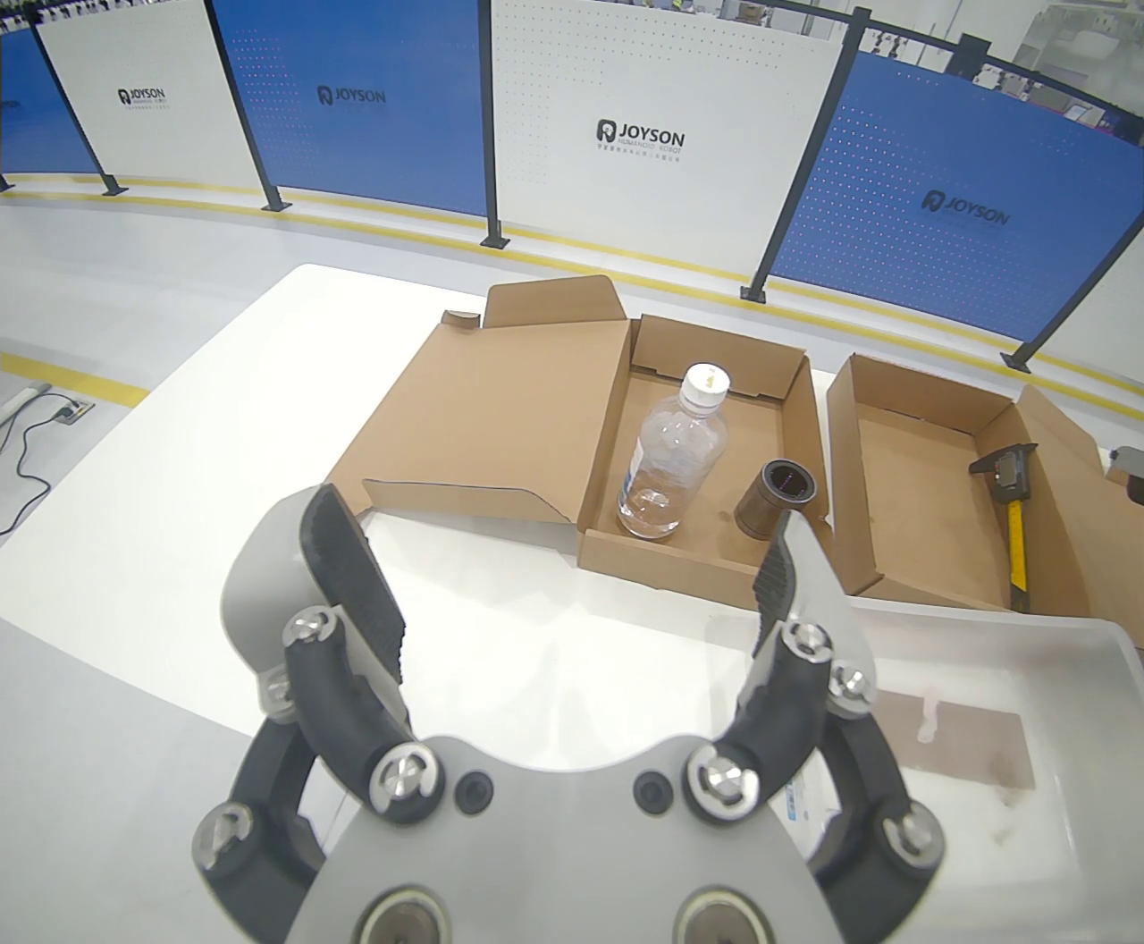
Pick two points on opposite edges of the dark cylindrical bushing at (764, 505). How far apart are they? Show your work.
Real size ≈ 8.3 cm
Edges: (741, 529), (803, 467)
Size in pixels = √((803 - 741)² + (529 - 467)²) = 88 px
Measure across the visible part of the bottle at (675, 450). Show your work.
Real size ≈ 6.1 cm
Edges: (641, 429), (708, 471)
Size in pixels = √((708 - 641)² + (471 - 429)²) = 79 px
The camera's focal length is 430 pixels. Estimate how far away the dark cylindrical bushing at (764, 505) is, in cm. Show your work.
Distance = focal length × real size / size in pixels = 430 × 8.3 / 88 = 40.6 cm
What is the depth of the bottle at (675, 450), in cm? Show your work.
Distance = focal length × real size / size in pixels = 430 × 6.1 / 79 = 33.2 cm
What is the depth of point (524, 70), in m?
1.770
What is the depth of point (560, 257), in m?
2.297
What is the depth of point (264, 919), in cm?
5.4
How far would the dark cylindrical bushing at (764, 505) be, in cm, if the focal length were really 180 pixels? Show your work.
Distance = focal length × real size / size in pixels = 180 × 8.3 / 88 = 17.0 cm
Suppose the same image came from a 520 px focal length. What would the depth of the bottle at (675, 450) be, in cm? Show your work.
Distance = focal length × real size / size in pixels = 520 × 6.1 / 79 = 40.2 cm
